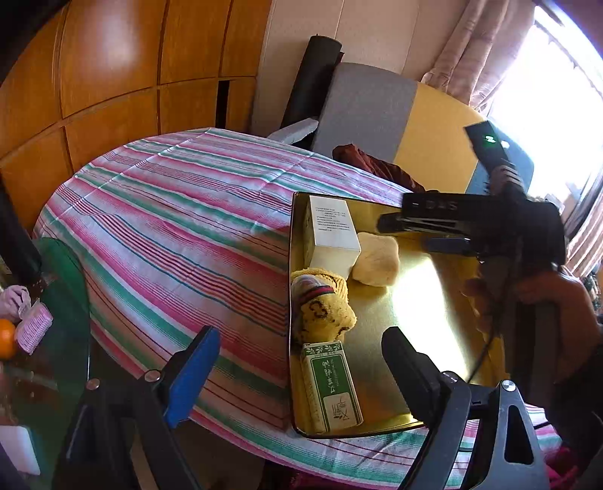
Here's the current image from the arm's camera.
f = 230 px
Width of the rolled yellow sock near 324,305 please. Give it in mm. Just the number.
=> 49
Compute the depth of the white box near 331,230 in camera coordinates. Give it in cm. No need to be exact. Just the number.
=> 25
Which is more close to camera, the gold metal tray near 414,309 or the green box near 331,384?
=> green box
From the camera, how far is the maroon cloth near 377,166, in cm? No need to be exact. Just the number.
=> 60
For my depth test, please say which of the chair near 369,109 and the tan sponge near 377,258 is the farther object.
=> chair
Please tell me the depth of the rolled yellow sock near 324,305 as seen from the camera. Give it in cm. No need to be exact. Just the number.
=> 18
